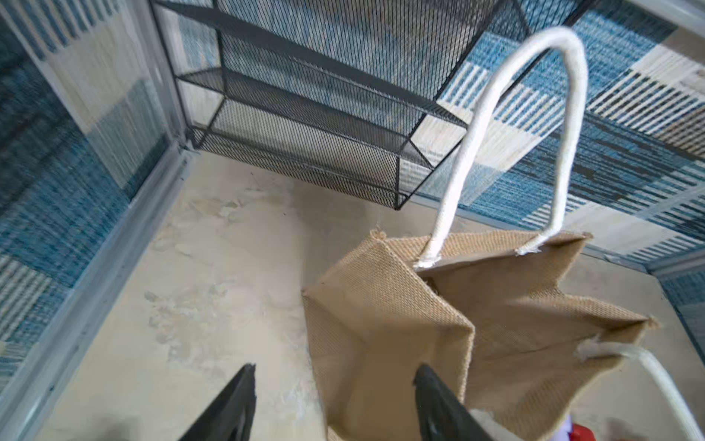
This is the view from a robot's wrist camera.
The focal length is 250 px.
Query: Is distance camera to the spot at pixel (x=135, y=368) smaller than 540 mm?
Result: yes
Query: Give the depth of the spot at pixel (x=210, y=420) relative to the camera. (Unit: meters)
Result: I'd estimate 0.06 m.
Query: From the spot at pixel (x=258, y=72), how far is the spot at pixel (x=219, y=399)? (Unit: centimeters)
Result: Roughly 42 cm in a straight line.
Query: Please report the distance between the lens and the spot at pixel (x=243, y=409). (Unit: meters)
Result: I'd say 0.07 m.
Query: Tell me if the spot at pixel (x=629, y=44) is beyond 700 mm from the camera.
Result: no
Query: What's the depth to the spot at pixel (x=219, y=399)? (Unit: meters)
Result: I'd estimate 0.07 m.
